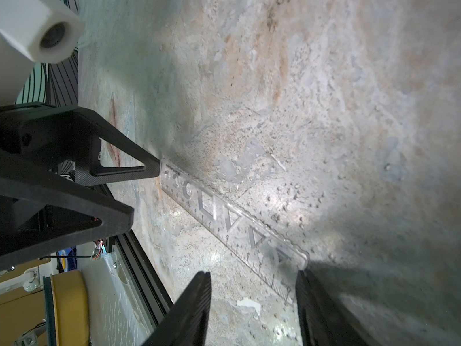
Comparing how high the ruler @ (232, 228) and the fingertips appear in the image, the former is higher.
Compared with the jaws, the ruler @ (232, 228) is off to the left.
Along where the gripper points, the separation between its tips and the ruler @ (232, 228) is 3 centimetres.
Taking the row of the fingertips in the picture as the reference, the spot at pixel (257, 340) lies below it.
